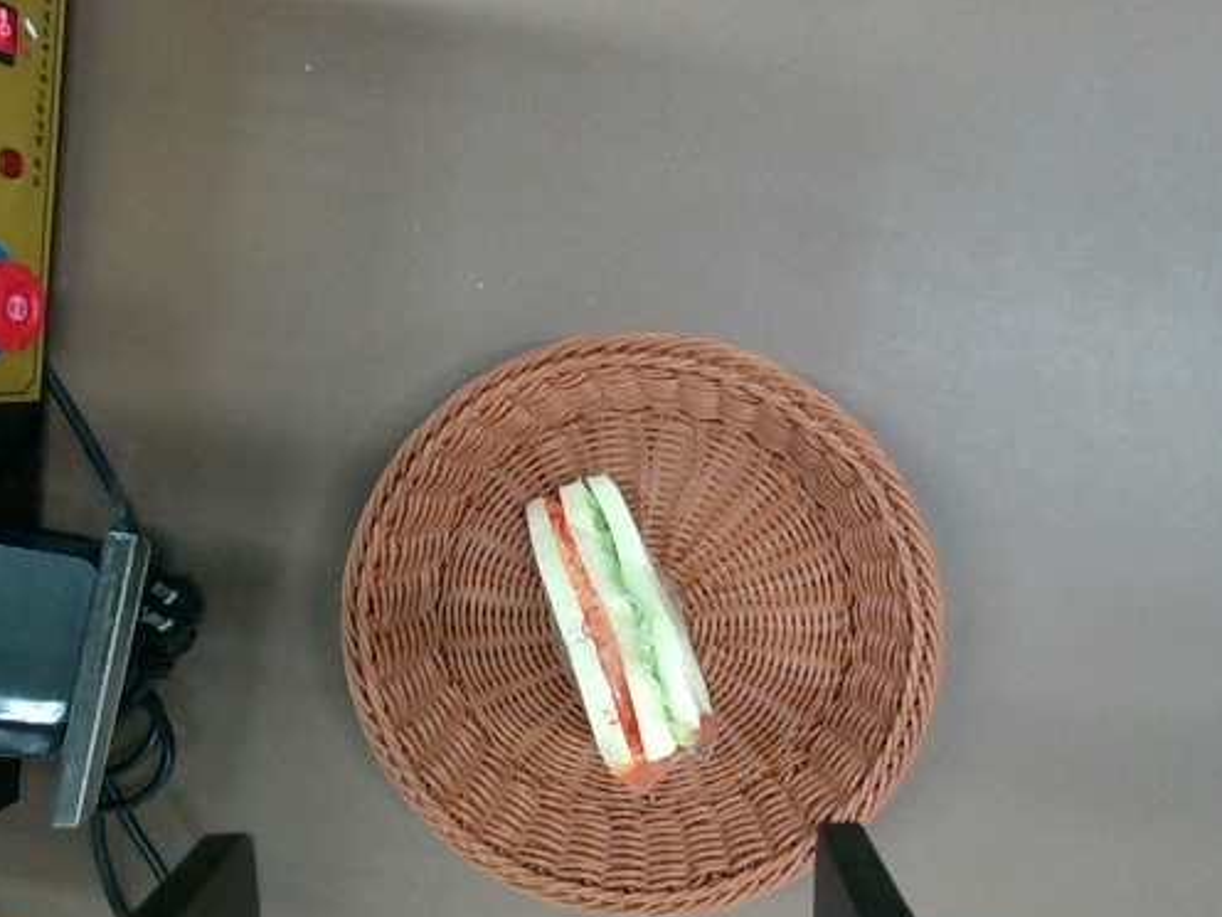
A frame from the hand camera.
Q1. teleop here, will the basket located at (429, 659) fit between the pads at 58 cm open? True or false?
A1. True

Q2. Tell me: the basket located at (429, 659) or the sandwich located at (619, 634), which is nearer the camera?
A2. The sandwich

